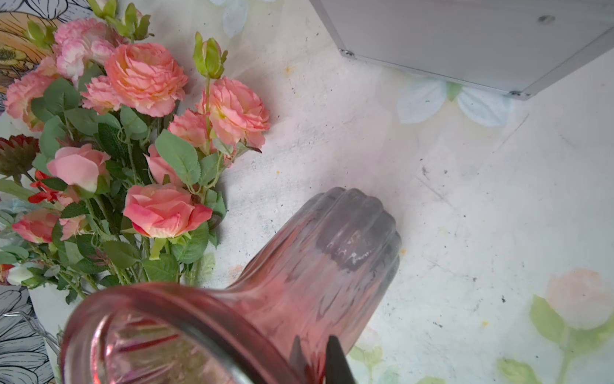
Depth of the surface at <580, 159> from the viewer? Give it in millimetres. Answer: ~186mm
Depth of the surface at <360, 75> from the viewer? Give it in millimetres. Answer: ~246mm
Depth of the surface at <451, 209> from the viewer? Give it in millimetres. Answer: ~222mm
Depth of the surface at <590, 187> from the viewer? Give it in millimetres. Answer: ~185mm
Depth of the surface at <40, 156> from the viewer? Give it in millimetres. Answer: ~337mm
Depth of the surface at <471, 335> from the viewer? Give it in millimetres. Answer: ~222mm
